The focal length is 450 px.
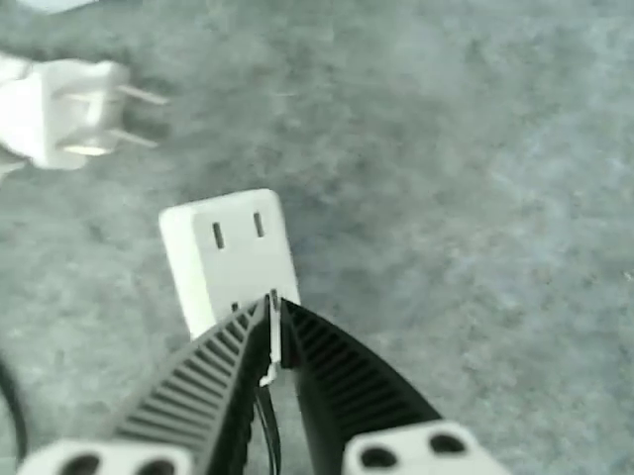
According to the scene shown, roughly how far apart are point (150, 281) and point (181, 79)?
6.3 cm

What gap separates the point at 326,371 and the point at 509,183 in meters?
0.09

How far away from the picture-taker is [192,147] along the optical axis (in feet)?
0.45

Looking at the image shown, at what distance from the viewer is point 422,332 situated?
0.484 ft

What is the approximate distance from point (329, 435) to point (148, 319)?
0.08 metres

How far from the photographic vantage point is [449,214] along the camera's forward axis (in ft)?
0.47

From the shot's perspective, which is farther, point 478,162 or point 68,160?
point 478,162

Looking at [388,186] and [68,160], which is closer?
[68,160]

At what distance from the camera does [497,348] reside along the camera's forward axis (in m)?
0.15

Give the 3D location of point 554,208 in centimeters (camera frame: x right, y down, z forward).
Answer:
(7.6, -1.0, 14.3)

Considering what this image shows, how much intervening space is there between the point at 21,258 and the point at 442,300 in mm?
133

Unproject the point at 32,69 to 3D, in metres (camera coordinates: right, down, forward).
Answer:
(-0.077, -0.046, 0.122)

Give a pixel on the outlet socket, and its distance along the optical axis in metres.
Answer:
(230, 248), 0.124 metres

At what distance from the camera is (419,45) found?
134 mm

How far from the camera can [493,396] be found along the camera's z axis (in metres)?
0.15

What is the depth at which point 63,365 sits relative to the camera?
0.475 ft

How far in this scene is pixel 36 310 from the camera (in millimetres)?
142

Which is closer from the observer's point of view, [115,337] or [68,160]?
[68,160]
